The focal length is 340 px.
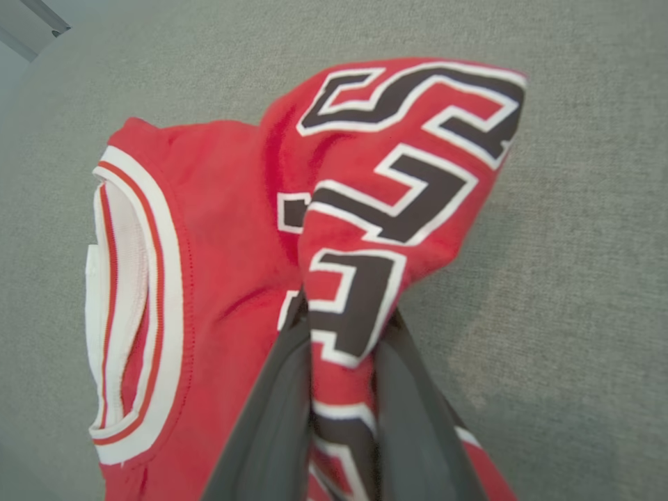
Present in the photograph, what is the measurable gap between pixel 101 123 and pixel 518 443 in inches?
13.16

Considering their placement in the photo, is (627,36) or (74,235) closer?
(627,36)

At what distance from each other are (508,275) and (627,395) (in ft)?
0.171

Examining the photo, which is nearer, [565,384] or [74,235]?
[565,384]

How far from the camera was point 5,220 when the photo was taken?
277mm

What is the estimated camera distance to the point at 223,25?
24.8cm

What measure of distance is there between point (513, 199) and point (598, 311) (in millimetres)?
50

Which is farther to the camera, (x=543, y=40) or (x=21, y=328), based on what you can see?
(x=21, y=328)

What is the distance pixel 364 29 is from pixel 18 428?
0.320 m

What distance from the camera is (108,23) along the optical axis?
32.1 centimetres

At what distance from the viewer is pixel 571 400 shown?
0.113 metres

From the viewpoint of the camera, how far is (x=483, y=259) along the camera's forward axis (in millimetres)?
134

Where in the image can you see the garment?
(372,209)

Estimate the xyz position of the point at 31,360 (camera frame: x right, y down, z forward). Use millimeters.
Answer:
(-194, 71, 212)

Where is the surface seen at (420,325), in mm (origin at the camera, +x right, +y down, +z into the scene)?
(34, 29, 136)

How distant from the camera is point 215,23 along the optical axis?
0.252 metres

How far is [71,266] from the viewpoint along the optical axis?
22.3 centimetres

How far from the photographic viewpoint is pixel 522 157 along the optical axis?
14.1 cm
